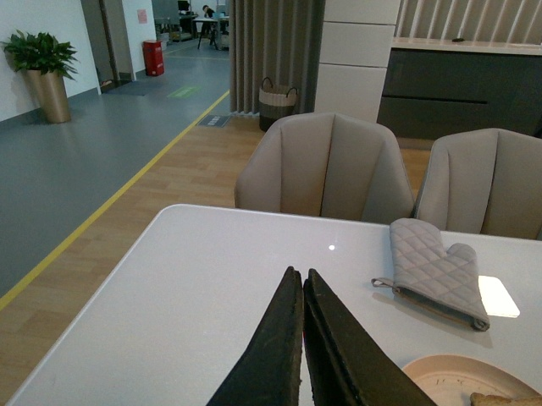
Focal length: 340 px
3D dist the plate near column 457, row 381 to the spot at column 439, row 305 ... 12.6 cm
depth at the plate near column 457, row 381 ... 42.8 cm
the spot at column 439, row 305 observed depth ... 53.0 cm
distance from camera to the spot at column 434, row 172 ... 82.2 cm
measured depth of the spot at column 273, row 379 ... 6.0 cm
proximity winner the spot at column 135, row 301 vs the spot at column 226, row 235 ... the spot at column 135, row 301
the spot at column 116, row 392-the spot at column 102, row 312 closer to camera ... the spot at column 116, row 392
